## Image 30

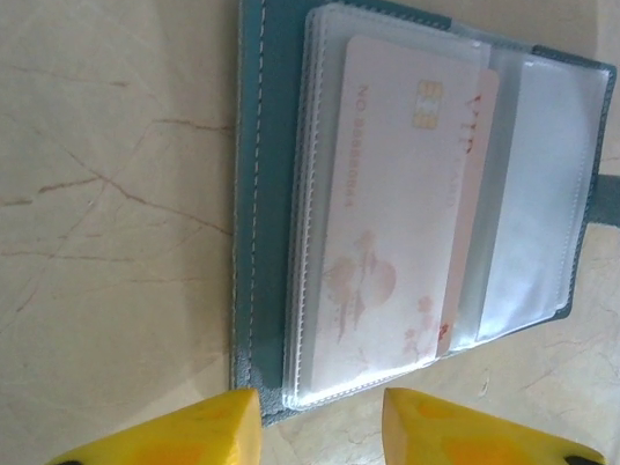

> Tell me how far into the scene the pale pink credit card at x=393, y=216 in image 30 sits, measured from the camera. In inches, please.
Approximately 4.5 inches.
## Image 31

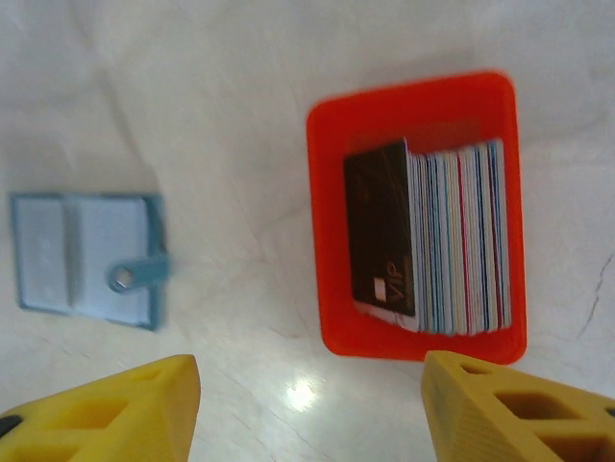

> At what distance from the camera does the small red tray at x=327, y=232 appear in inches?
Approximately 8.3 inches.
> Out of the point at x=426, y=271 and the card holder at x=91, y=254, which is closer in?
The point at x=426, y=271.
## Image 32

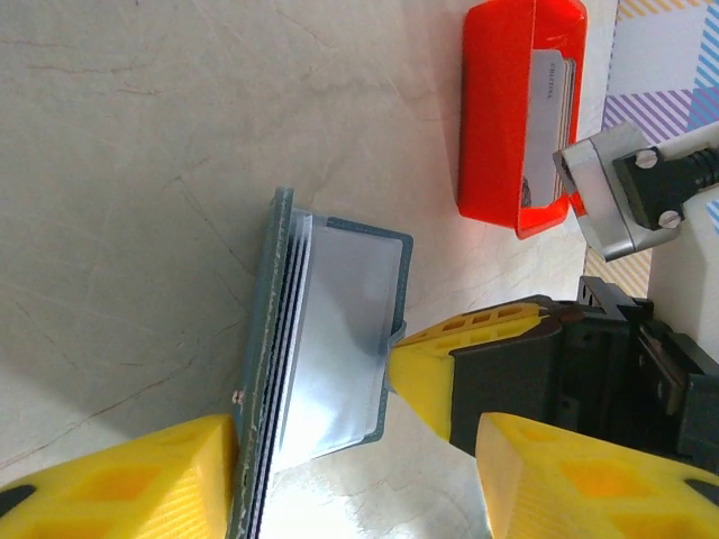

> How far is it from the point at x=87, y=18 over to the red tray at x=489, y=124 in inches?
Approximately 7.5 inches.
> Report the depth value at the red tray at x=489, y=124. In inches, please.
Approximately 9.3 inches.
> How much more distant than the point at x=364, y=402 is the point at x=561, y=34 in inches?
Approximately 2.2 inches.
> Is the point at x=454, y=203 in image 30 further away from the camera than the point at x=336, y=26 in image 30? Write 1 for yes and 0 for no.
1
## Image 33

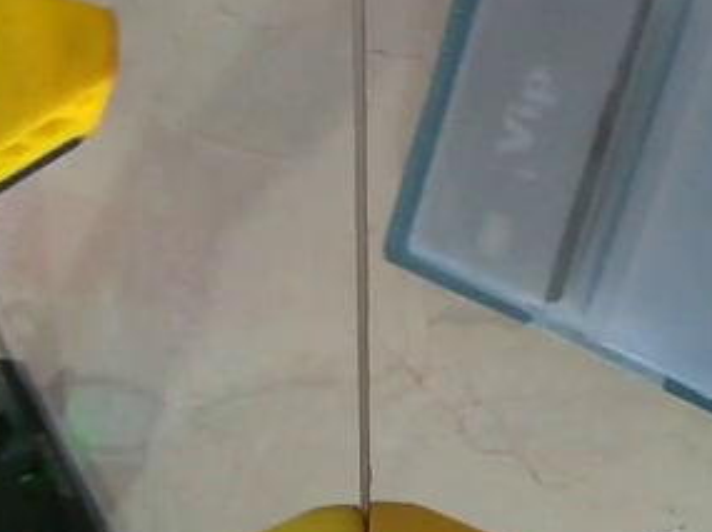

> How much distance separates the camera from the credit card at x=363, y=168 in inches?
Approximately 12.9 inches.
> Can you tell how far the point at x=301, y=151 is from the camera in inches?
Approximately 14.1 inches.
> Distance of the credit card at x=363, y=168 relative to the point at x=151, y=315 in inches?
Approximately 5.5 inches.
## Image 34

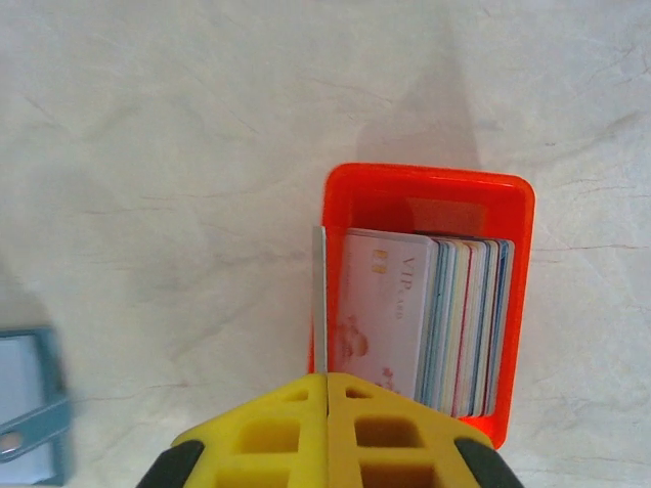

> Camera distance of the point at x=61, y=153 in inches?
Approximately 9.8 inches.
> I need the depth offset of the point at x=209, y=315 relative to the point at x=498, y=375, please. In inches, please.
Approximately 2.1 inches.
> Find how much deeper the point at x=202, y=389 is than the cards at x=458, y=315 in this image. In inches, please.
Approximately 2.3 inches.
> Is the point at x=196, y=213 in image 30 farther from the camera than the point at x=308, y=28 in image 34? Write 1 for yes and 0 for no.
0
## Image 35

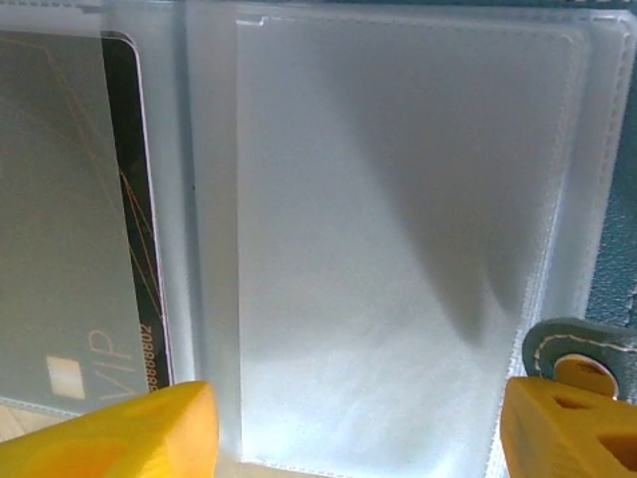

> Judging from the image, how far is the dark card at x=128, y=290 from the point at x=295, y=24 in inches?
Approximately 2.4 inches.
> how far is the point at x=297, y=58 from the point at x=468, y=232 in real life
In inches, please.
Approximately 1.6 inches.
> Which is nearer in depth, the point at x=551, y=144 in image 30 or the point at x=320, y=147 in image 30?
The point at x=320, y=147 in image 30.
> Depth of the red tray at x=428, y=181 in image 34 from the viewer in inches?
Approximately 7.3 inches.
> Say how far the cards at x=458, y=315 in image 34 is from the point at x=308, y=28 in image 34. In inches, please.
Approximately 6.9 inches.
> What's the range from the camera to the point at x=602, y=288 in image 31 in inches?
Approximately 7.4 inches.
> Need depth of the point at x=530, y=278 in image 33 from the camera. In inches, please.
Approximately 10.3 inches.
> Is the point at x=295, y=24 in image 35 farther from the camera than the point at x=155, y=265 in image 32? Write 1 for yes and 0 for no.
0
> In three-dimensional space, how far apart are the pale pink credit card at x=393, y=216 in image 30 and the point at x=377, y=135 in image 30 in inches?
Approximately 0.8 inches.
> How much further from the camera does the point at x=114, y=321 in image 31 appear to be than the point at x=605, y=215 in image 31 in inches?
Approximately 4.7 inches.
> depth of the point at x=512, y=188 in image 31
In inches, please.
Approximately 6.5 inches.
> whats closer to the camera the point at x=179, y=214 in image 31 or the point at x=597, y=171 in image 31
The point at x=597, y=171 in image 31.
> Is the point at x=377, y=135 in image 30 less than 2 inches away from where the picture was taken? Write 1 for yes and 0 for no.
0
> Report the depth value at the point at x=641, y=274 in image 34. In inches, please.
Approximately 8.4 inches.
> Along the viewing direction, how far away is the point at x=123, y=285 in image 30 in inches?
Approximately 3.6 inches.
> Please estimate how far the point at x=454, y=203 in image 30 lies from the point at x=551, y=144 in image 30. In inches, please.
Approximately 2.1 inches.
